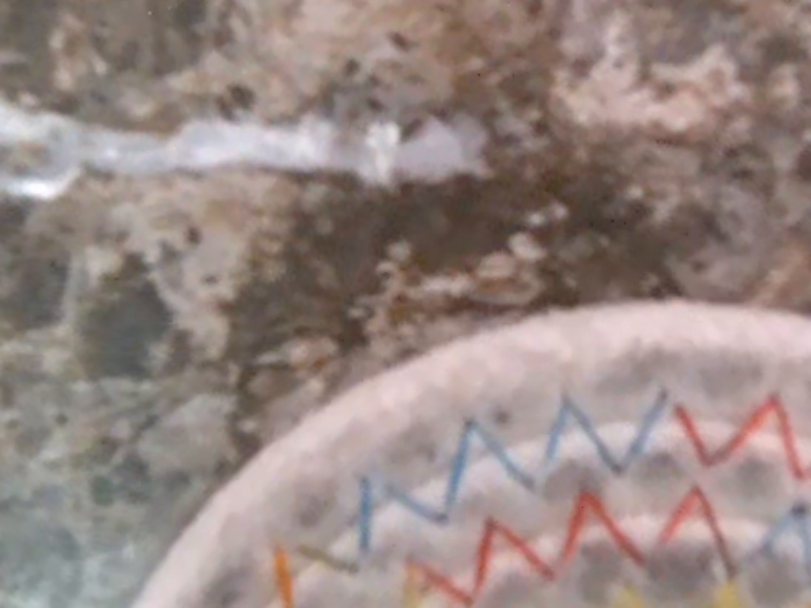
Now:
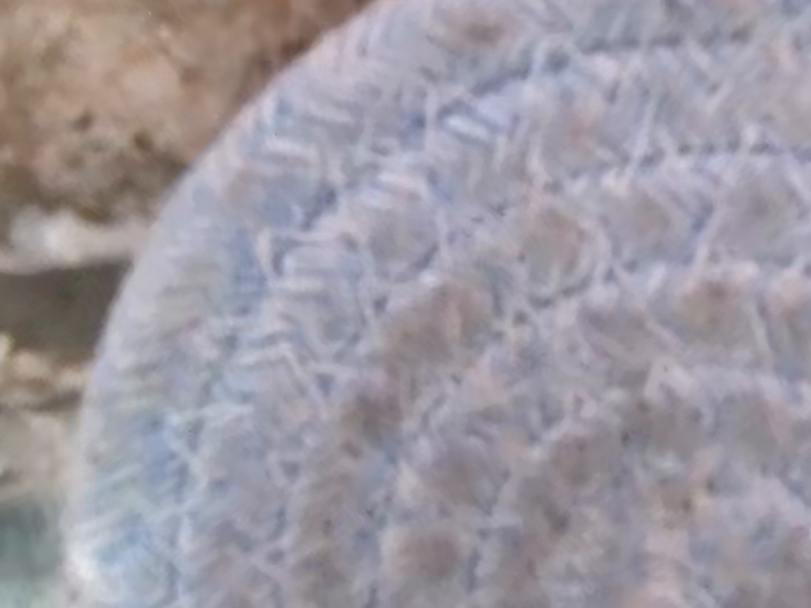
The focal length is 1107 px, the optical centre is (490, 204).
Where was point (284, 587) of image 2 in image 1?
out of view
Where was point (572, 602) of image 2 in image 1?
out of view
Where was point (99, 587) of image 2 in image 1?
out of view
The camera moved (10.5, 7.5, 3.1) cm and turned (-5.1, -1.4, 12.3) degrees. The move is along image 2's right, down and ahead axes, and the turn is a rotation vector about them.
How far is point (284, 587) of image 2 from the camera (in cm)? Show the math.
Match in image 1: out of view, so can't triangulate
Depth ≈ 8.9 cm
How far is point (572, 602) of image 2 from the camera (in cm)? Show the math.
Match in image 1: out of view, so can't triangulate
Depth ≈ 8.9 cm
